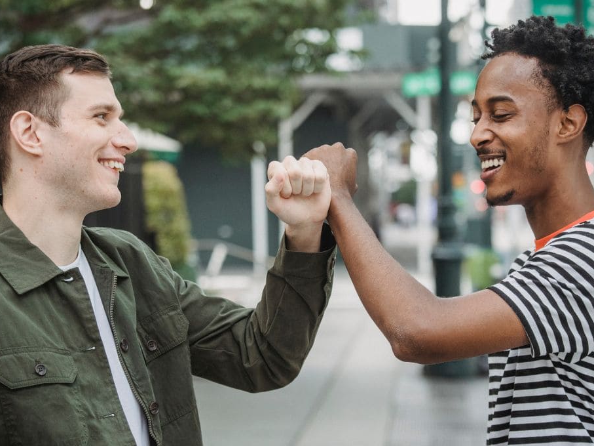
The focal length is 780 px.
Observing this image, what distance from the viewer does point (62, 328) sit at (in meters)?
1.81

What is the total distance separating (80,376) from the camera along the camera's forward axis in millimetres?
1776

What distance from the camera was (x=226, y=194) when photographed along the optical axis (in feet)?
69.7

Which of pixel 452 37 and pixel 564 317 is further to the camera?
pixel 452 37

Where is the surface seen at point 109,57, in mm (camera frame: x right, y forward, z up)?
(-1952, 8165, 1724)

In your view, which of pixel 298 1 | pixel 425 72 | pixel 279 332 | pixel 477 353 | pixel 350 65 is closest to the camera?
pixel 477 353

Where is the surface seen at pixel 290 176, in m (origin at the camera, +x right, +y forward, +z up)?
(-0.02, 1.95, 0.12)

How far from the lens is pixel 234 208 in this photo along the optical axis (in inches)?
837

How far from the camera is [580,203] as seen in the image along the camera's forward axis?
1.94 m

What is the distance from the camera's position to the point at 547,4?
8.58 metres

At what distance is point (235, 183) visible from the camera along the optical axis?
2120cm

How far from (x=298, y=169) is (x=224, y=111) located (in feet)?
22.6

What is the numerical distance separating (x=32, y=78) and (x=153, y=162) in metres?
10.8

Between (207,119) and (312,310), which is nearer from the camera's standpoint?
(312,310)

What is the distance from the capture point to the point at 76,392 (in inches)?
68.7

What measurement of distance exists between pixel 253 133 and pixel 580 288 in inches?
294

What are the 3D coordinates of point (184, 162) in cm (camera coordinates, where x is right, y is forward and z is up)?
(-304, 2115, 164)

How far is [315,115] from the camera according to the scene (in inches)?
864

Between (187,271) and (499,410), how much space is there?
9576mm

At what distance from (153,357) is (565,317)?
1.04 metres

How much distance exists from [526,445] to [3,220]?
4.49ft

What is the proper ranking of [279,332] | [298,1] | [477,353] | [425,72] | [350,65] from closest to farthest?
1. [477,353]
2. [279,332]
3. [298,1]
4. [425,72]
5. [350,65]

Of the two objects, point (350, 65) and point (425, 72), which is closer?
point (425, 72)
